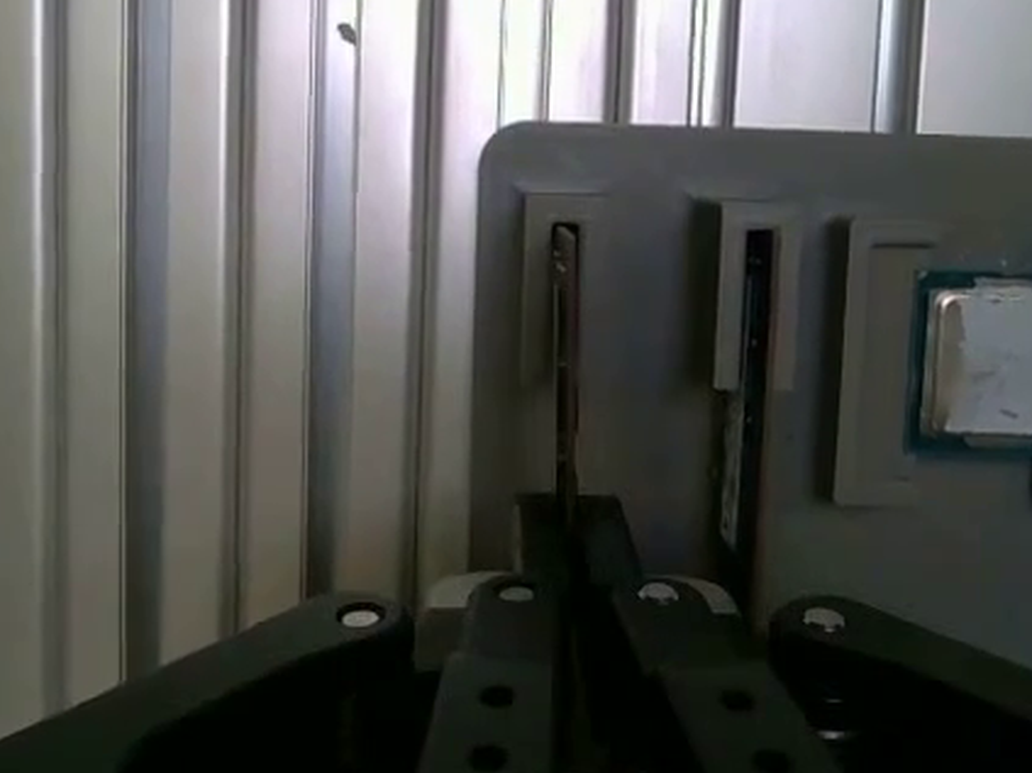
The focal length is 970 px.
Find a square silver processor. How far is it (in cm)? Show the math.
Location: (1006, 362)
Endpoints: (999, 444), (1010, 280)
Size in pixels = sqrt((1010 - 999)**2 + (444 - 280)**2) = 164 px
Physical size ~ 3.3 cm
Depth = focal length * physical size / size in pixels = 970 * 3.3 / 164 = 19.5 cm
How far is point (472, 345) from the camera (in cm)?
20.4
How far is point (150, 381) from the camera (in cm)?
20.8
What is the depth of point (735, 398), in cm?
18.8
